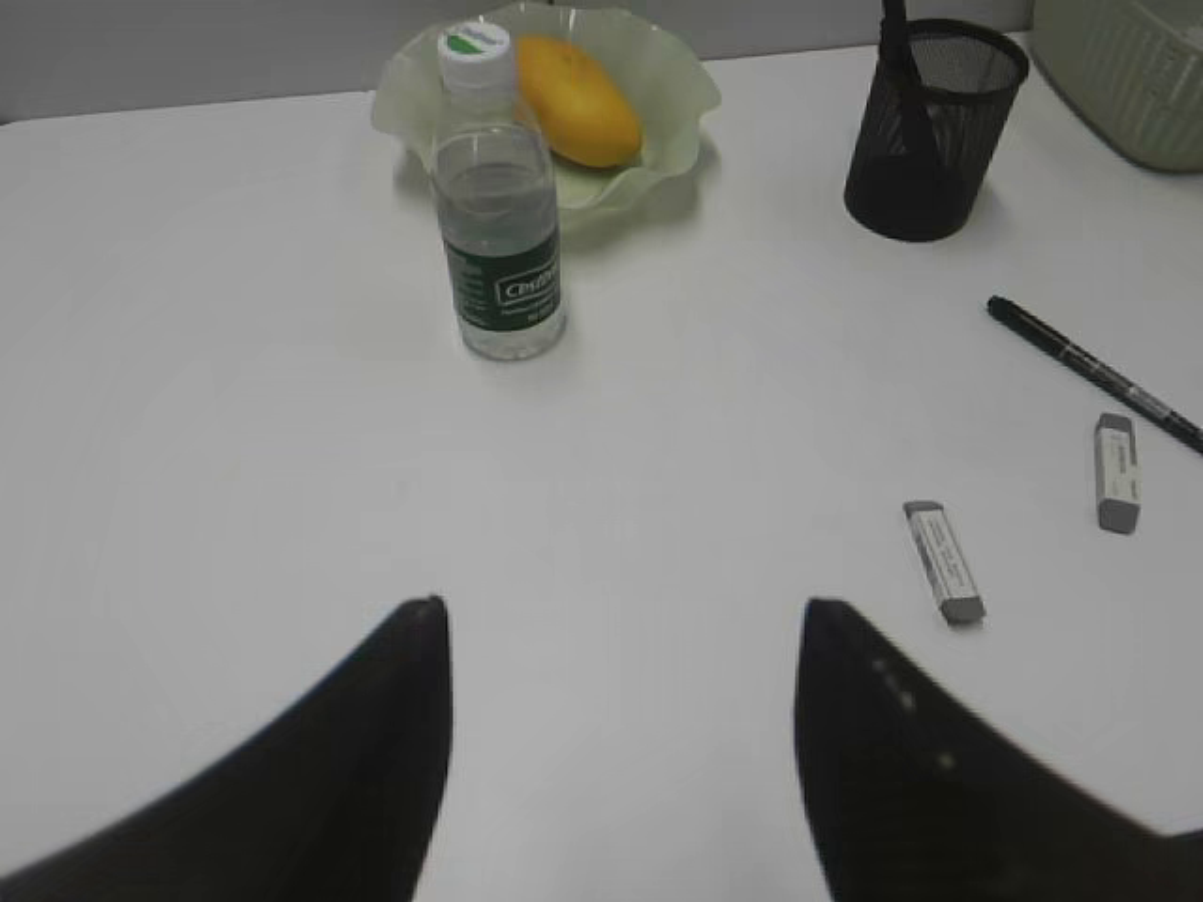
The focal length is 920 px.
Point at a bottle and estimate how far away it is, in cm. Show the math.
Location: (495, 183)
Opposite edges: (437, 198), (553, 182)
Span in the image = √((553 - 437)² + (198 - 182)²) = 117 px
Real span ≈ 5.4 cm
Distance = focal length · real span / span in the image = 920 · 5.4 / 117 = 42.5 cm
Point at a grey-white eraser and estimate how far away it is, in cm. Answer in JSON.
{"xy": [1117, 474], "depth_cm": 44.3}
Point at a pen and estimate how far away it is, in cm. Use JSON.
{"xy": [1000, 309], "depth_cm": 51.8}
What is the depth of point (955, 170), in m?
0.528
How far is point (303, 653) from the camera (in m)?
0.394
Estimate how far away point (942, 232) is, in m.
0.561
